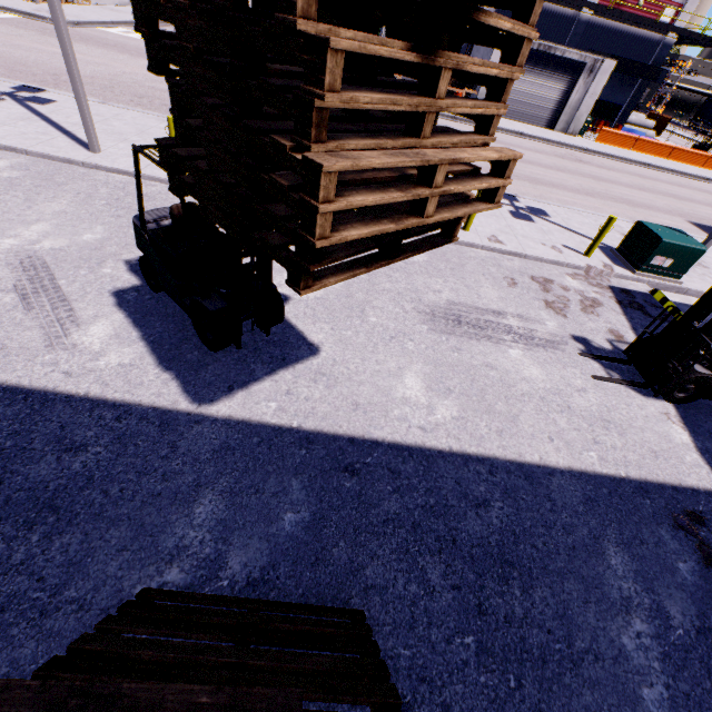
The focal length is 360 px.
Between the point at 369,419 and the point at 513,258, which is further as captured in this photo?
the point at 513,258

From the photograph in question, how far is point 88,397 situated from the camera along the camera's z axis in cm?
435

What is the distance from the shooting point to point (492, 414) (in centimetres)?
543

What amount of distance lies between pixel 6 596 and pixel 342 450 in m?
3.23

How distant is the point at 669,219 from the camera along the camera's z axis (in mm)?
16547

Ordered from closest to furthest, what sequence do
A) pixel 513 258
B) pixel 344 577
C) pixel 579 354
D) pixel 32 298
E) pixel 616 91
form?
pixel 344 577 < pixel 32 298 < pixel 579 354 < pixel 513 258 < pixel 616 91

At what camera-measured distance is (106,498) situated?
3.59 meters

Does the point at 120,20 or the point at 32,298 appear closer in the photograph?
the point at 32,298

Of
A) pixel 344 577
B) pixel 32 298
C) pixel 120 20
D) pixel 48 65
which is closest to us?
pixel 344 577

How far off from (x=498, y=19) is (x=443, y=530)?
4.42 meters

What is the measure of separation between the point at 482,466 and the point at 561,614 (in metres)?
1.65

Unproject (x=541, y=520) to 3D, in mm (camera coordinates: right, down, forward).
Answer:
(2252, 1995, 4328)

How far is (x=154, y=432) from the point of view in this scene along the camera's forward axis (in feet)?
13.8

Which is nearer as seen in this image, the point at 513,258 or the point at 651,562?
the point at 651,562

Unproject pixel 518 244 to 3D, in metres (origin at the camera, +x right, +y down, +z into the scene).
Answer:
(4.66, -3.19, 10.17)

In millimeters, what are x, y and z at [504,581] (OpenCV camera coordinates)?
(1564, 2373, 3750)

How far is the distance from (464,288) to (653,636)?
6238 mm

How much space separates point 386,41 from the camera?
5.75ft

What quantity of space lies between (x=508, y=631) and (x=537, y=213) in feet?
42.5

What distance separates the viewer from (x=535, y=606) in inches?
143

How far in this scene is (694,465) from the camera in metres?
5.46

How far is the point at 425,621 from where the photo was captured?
3.36 meters

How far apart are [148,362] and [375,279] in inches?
180
